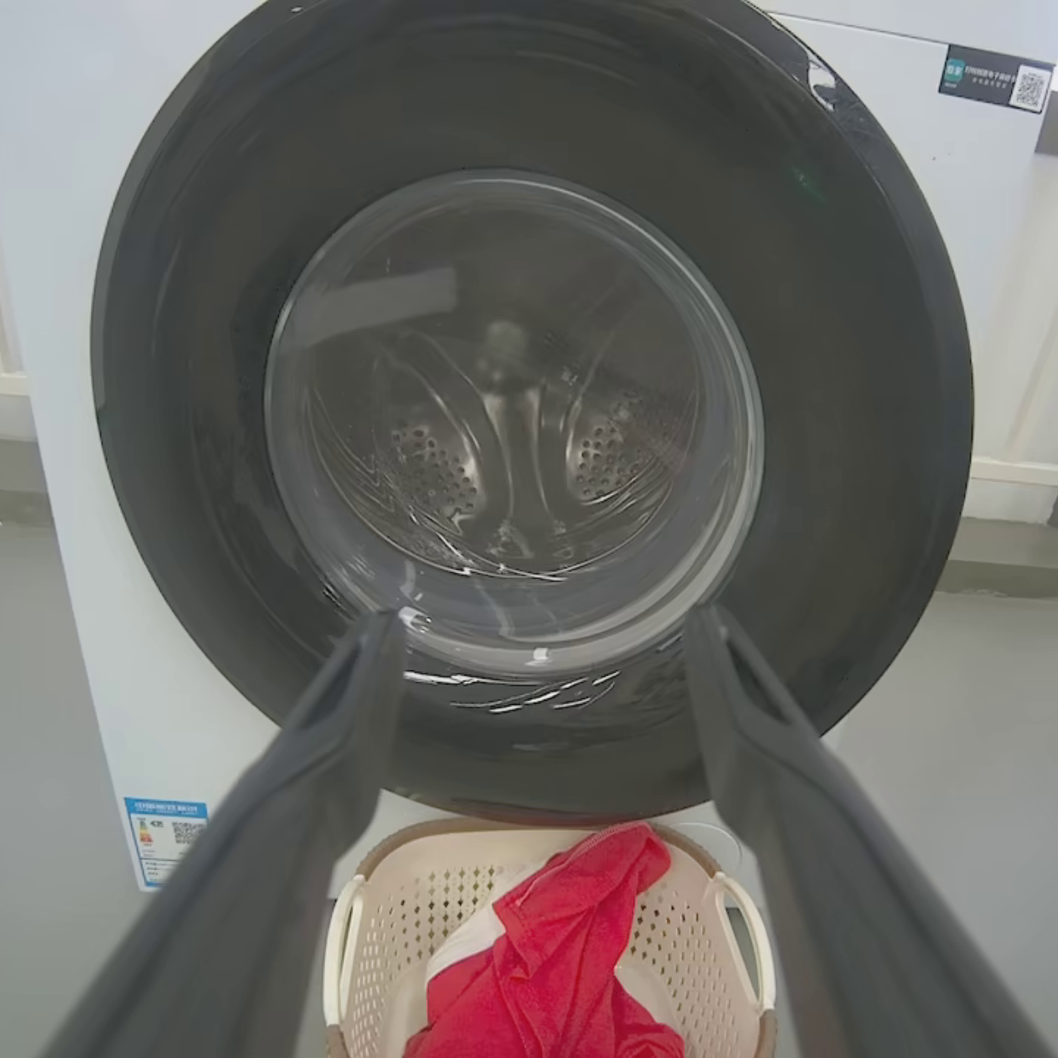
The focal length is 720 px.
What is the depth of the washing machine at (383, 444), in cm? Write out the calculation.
Real size ≈ 53.7 cm
Opposite edges: (40, 444), (969, 444)
Size in pixels = 969 - 40 = 929 px
Distance from the camera = focal length × real size / size in pixels = 720 × 53.7 / 929 = 41.6 cm
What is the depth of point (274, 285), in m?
0.409
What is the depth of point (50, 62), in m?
0.365
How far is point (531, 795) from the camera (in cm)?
46.8
